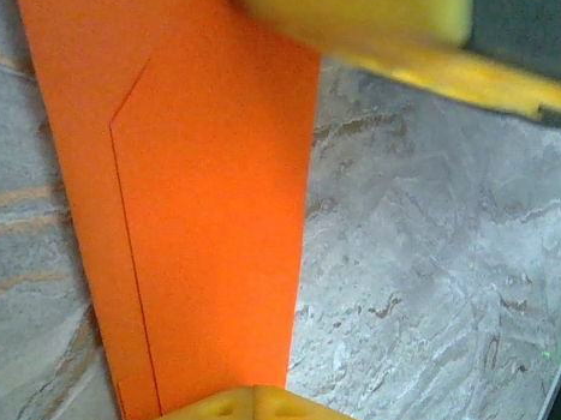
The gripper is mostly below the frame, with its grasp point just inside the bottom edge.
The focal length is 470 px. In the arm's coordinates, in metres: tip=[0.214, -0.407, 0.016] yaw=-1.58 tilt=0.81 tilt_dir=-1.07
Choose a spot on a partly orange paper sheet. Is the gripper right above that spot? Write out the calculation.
Partly orange paper sheet: at (179, 103)
Going straight down, the gripper lands at: (237, 408)
Offset right in the picture ≈ -0.017 m
Offset up in the picture ≈ 0.058 m
Picture right, in the arm's axes = (cos(yaw), sin(yaw)) = (cos(-1.58), sin(-1.58)) = (-0.009, -1.000)
Picture up, in the arm's axes = (-sin(yaw), cos(yaw)) = (1.000, -0.009)
Move = offset right × picture right + offset up × picture up = -0.017 × (-0.009, -1.000) + 0.058 × (1.000, -0.009) = (0.058, 0.016) m
Goal = tip + move = (0.214, -0.407) + (0.058, 0.016) = (0.272, -0.391) m
Length of the move = √(0.058² + 0.016²) = 0.060 m
Lined up (within 0.02 m)? 0.060 ≥ 0.02, so no
